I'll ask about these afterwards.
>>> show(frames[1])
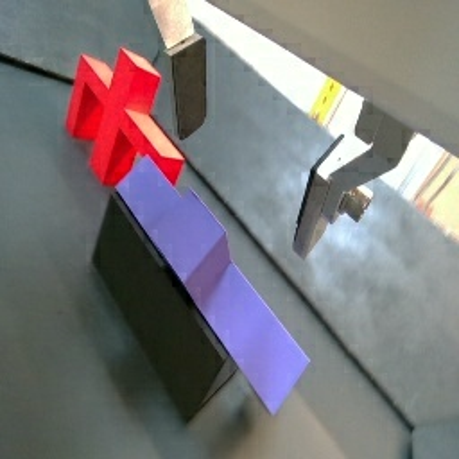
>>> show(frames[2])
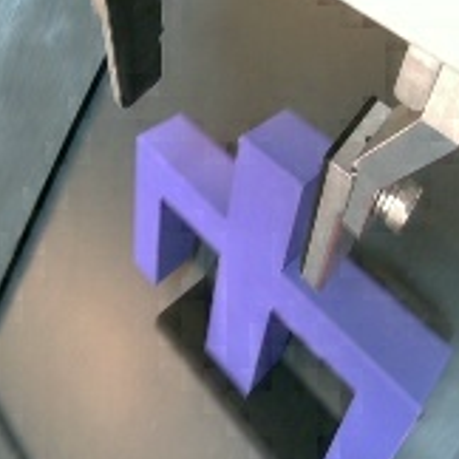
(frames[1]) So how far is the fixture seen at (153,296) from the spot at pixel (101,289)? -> 2.0 in.
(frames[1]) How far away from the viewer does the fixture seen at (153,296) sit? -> 7.3 in.
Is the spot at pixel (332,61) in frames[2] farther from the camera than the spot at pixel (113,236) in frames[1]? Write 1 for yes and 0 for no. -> 1
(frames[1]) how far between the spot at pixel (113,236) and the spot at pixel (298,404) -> 7.3 in.
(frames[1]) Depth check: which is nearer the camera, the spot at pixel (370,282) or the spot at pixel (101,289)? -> The spot at pixel (101,289).
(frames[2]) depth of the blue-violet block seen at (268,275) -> 7.4 in.
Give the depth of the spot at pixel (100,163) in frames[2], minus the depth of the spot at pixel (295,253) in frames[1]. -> -2.5 in.
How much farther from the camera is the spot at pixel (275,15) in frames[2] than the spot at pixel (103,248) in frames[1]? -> 2.9 in.
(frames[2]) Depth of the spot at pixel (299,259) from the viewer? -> 7.4 in.
